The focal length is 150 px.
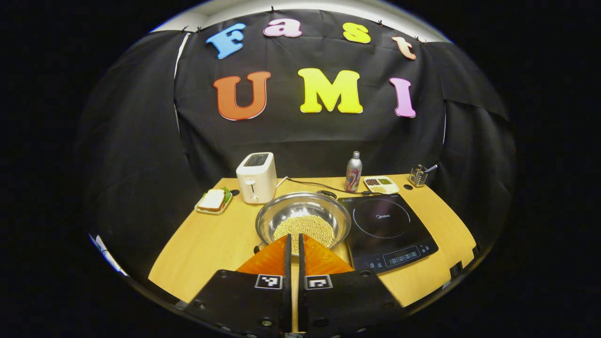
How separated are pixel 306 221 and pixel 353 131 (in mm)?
585

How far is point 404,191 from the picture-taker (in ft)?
1.799

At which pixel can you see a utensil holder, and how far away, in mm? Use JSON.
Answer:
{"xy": [416, 175], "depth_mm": 572}

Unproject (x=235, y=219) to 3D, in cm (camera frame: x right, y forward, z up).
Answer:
(-22.4, 46.7, -18.8)

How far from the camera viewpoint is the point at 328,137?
2.508 feet

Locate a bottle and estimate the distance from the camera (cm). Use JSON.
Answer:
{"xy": [353, 165], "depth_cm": 55.4}

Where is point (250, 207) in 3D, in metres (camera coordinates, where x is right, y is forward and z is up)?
(-0.186, 0.536, -0.152)

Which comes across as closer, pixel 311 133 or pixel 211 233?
pixel 211 233

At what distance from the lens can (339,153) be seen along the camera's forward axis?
2.604 ft

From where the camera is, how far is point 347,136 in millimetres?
756

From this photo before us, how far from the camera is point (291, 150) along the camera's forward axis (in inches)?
31.53

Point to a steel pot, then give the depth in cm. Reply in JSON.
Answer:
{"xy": [303, 217], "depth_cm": 45.5}

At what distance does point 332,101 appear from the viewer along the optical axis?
684 millimetres

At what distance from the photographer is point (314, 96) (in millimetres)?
671

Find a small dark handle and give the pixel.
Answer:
[325,192]

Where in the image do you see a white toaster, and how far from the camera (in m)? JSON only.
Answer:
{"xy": [255, 177], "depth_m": 0.501}

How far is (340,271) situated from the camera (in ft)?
0.246

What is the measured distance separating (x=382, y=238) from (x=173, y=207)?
949 mm

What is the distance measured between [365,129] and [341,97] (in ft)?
0.772

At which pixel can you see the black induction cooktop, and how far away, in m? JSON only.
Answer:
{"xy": [385, 225], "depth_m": 0.346}

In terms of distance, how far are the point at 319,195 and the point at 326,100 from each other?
21.64 inches

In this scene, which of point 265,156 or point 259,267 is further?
point 265,156

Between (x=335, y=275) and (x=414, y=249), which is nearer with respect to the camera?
(x=335, y=275)
